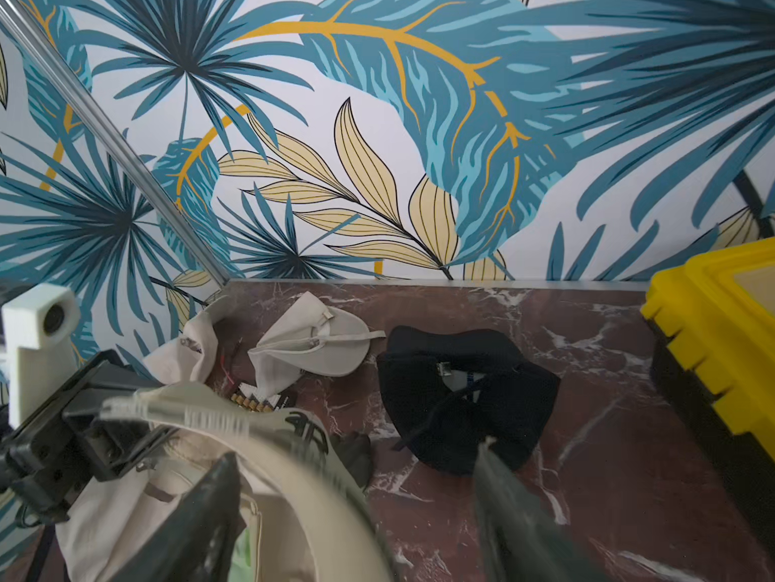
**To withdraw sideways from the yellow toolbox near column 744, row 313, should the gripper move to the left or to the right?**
Left.

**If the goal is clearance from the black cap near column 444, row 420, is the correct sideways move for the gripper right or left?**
Left.

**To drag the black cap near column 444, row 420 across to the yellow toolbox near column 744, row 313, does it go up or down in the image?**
Up.

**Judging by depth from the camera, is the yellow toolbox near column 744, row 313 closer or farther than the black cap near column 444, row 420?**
Closer.

